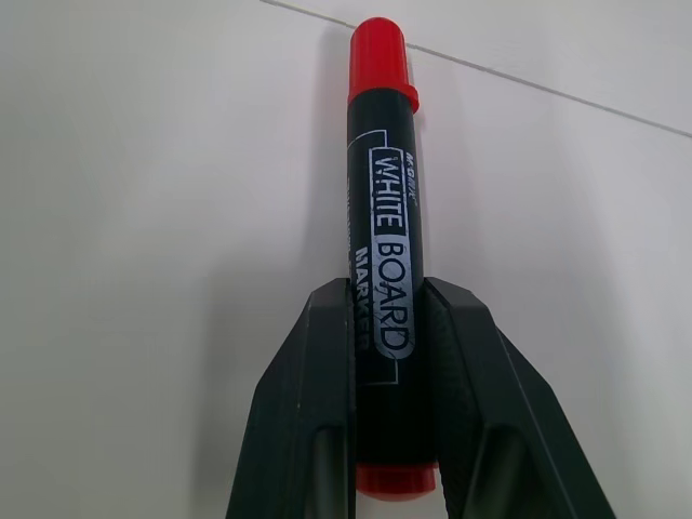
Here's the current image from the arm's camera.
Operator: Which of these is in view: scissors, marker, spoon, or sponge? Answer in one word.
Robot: Marker
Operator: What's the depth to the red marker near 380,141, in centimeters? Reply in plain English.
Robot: The camera is separated from the red marker near 380,141 by 10 centimeters.
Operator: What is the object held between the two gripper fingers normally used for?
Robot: It is normally used for writing or drawing on a whiteboard.
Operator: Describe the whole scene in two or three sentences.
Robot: Two dark gripper fingers are closed around a black marker with a red cap and a red end. Behind it is a plain, pale surface crossed by a thin line near the top.
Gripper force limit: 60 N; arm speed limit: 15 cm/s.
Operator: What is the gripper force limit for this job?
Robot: 60 N
